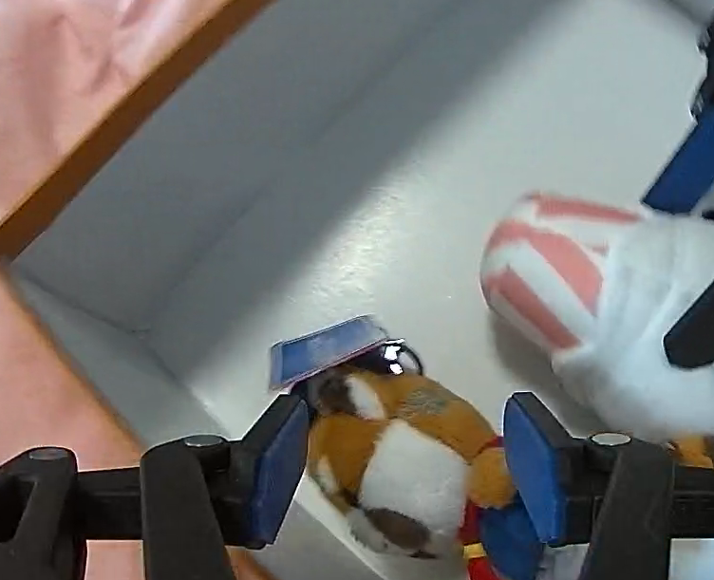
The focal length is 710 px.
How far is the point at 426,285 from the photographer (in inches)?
11.30

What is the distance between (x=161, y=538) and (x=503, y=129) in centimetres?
26.3

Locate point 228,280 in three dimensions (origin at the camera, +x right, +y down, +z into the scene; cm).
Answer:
(-5.5, -0.4, 29.9)

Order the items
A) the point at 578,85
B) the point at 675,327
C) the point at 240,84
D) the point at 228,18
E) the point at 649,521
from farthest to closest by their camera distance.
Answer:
the point at 578,85, the point at 240,84, the point at 228,18, the point at 675,327, the point at 649,521

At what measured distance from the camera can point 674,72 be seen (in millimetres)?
301

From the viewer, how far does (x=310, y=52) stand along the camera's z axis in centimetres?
27.0

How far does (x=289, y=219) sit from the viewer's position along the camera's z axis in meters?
0.304

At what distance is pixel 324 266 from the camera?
295mm

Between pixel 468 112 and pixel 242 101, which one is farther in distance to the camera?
pixel 468 112

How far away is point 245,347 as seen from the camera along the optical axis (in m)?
0.289

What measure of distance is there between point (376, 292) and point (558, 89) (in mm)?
127

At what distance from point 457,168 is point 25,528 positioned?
10.05 inches

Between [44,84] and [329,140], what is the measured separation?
14.5 centimetres

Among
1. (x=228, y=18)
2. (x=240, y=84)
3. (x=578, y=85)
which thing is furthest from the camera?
(x=578, y=85)

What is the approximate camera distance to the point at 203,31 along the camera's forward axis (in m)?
0.215

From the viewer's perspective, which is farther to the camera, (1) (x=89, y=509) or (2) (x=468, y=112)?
(2) (x=468, y=112)

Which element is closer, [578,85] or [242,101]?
[242,101]

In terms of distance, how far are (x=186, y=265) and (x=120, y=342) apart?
52 millimetres

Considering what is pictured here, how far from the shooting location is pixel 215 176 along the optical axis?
0.276 meters

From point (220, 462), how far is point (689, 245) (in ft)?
0.532

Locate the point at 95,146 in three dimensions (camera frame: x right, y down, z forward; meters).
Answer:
(-0.085, -0.045, 0.213)

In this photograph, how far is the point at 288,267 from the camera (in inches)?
11.70

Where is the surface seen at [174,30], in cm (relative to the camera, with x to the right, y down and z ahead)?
(-9.2, -12.6, 32.3)
